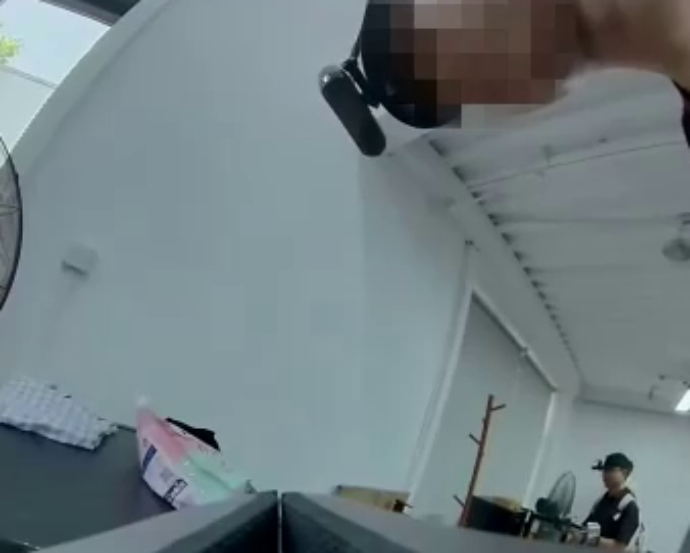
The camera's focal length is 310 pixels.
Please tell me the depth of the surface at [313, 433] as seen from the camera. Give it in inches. 53.5 in
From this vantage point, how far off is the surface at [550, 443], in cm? 418.2 cm
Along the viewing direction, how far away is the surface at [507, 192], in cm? 219.8 cm
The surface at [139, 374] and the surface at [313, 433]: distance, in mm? 863 mm
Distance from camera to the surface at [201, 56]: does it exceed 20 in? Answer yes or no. yes
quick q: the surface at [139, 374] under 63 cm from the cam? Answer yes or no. no
